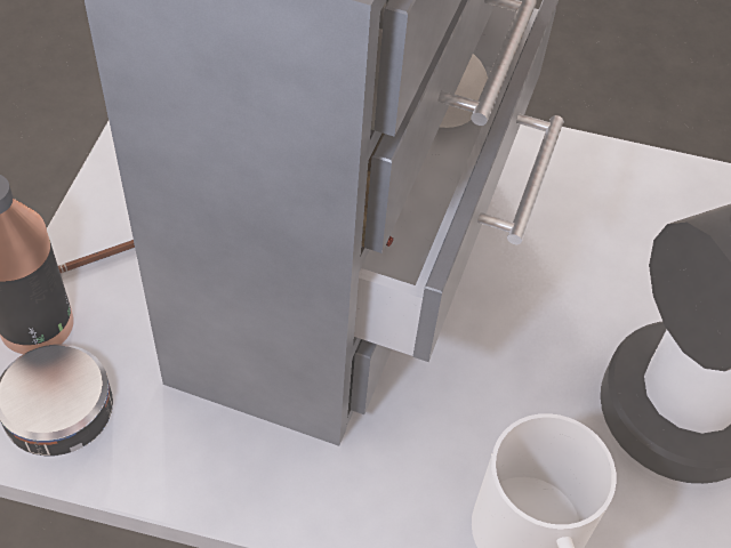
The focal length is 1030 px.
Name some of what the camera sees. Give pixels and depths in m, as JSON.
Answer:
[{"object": "can", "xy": [54, 400], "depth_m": 0.790}, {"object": "bottle", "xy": [15, 266], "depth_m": 0.761}]

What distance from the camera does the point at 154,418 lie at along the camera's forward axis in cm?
82.4

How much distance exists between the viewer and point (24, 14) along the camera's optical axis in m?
2.23

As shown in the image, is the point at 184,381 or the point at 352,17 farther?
the point at 184,381

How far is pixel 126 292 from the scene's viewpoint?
895mm

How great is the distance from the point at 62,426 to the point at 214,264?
0.20 m

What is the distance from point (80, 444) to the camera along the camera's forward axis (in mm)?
796

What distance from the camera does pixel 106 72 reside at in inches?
22.43

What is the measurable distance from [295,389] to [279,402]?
1.21 inches

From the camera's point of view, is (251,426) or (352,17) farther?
(251,426)

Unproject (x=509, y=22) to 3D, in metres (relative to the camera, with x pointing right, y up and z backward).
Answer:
(0.122, 0.213, -0.866)

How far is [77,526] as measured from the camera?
1552 millimetres

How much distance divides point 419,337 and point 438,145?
210 mm

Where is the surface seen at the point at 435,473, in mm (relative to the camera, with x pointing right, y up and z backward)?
(55, -157, -808)

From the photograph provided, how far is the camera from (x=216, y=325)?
74.0 centimetres

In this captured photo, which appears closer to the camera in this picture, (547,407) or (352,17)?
(352,17)

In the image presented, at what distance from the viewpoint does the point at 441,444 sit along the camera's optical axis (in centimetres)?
82.3

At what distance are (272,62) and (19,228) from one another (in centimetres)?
32.0
